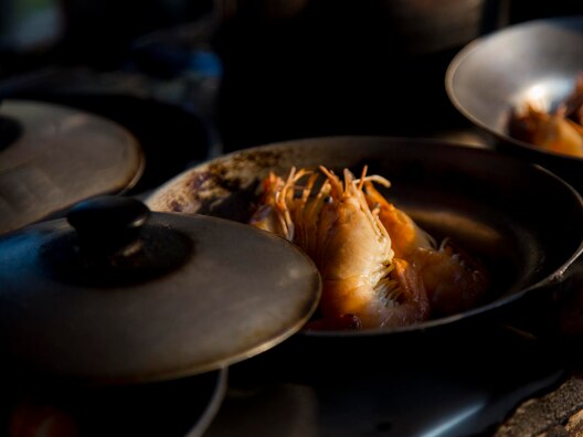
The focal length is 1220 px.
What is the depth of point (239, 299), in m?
0.539
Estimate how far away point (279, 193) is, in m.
0.700
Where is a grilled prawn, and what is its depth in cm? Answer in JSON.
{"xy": [350, 254], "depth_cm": 65.5}
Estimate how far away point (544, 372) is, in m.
0.620
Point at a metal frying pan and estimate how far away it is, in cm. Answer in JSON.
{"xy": [428, 193], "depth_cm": 74.7}
